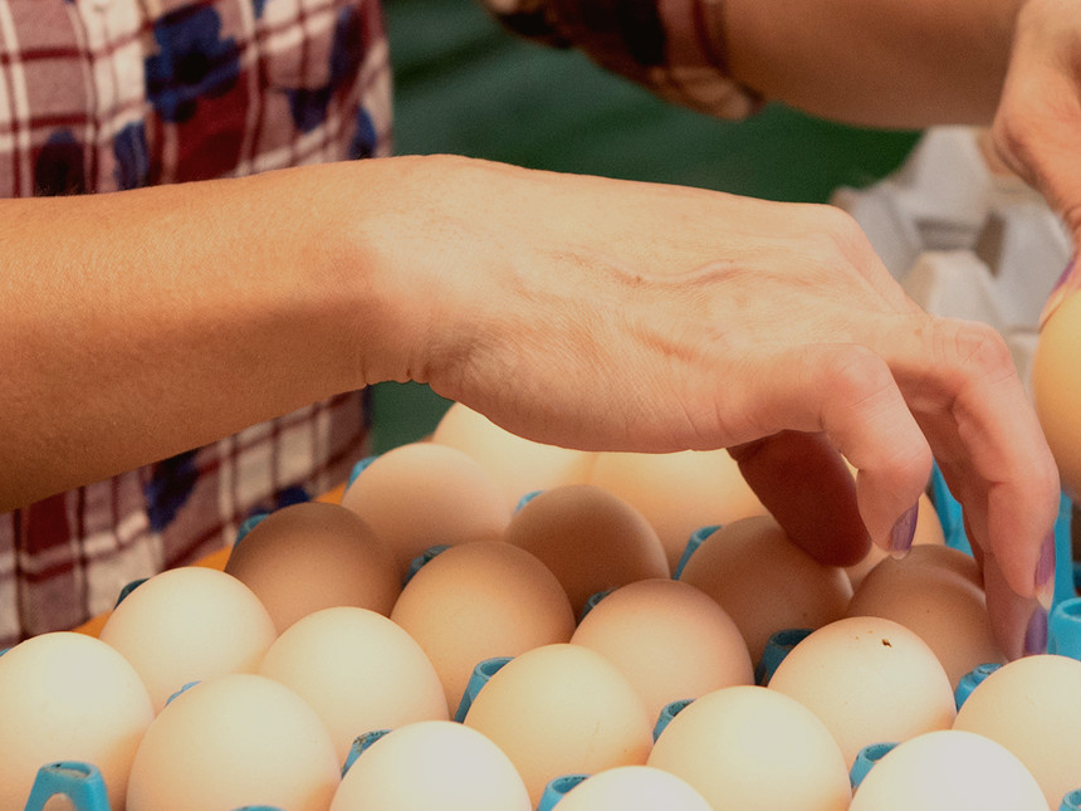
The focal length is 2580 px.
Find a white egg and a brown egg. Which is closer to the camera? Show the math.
White egg: pixel (357, 672), depth ≈ 57.6 cm
Brown egg: pixel (316, 563), depth ≈ 63.4 cm
Depths: 57.6 < 63.4
Closer to the camera: white egg
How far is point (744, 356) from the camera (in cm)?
57.1
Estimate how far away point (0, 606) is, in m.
0.798
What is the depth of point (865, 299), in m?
0.589
